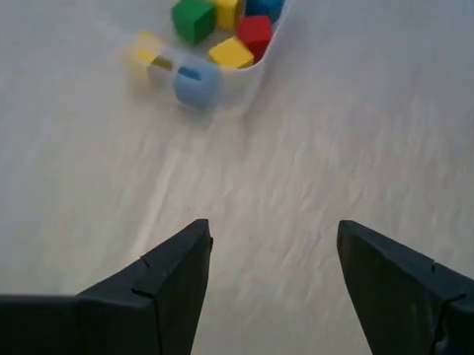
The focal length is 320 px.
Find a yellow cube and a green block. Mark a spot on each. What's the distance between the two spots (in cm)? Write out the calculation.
Yellow cube: pixel (229, 54), depth ≈ 27.6 cm
Green block: pixel (197, 33), depth ≈ 30.3 cm
Gap across the image ≈ 4.5 cm
Depth gap = 30.3 - 27.6 = 2.7 cm
Distance = √(gap across the image² + depth gap²) = √(4.5² + 2.7²) = 5.2 cm
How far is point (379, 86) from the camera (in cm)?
31.9
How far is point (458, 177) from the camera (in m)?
0.29
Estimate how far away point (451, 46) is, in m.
0.34
